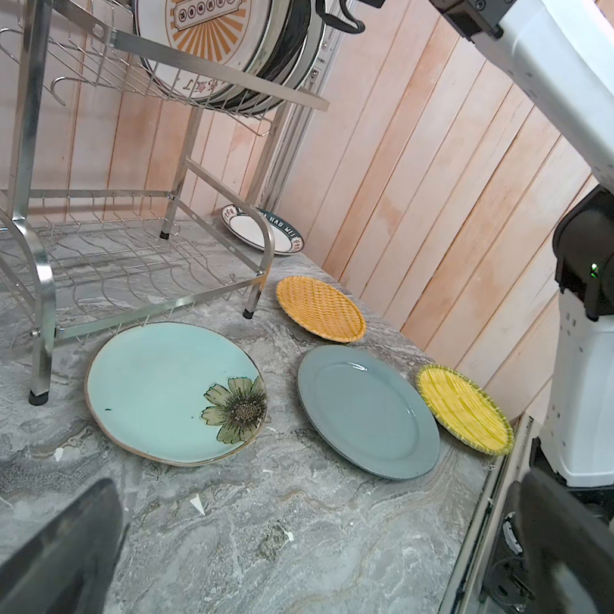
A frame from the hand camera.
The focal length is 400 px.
Query: What's the lateral misalignment of the pale green plate located at (157, 369) relative to the jaws? I need it in cm.
Result: left: 18.9cm
Query: Would a 52cm advance of the TCP along its approach vector fall short of the pale green plate located at (157, 369)?
Result: no
